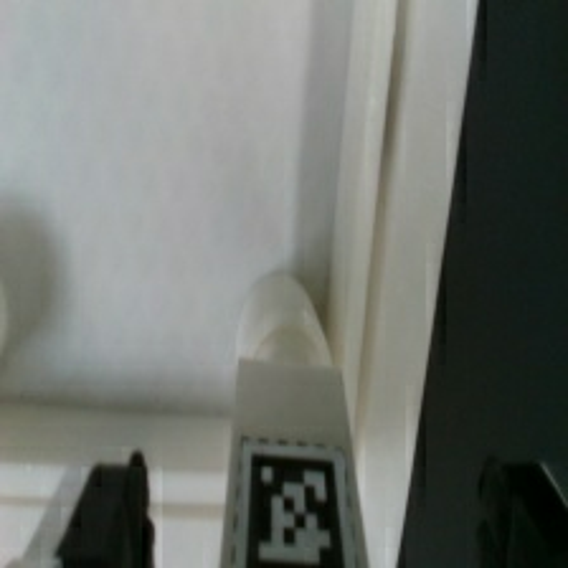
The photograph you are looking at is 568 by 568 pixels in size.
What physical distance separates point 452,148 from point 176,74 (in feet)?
0.310

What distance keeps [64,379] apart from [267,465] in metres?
0.095

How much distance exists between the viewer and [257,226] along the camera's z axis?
6.02 inches

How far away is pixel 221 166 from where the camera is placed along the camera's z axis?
0.148 metres

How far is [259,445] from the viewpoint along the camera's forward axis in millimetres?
99

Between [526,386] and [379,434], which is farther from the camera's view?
[526,386]

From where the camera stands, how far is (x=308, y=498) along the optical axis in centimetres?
9.2

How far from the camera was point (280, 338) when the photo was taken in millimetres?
130

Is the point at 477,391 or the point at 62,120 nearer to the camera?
the point at 62,120

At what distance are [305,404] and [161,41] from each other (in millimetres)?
86

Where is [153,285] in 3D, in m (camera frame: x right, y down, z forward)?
(-0.050, 0.001, 0.150)

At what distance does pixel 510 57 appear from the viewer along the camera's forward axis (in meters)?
0.160

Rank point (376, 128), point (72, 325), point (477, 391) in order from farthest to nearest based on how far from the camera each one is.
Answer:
point (477, 391) > point (72, 325) > point (376, 128)

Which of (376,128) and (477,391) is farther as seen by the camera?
(477,391)

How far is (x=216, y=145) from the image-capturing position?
146 mm

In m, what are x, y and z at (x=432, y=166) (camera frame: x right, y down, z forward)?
(0.047, -0.021, 0.131)

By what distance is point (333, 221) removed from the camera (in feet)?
0.515

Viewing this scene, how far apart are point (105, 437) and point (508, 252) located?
168 mm

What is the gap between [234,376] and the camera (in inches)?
6.30

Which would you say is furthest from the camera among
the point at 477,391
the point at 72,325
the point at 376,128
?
the point at 477,391

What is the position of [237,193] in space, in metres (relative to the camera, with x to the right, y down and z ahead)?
(-0.019, -0.018, 0.150)

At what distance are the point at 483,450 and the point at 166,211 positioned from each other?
154mm

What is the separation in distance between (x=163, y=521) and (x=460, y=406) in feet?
0.424
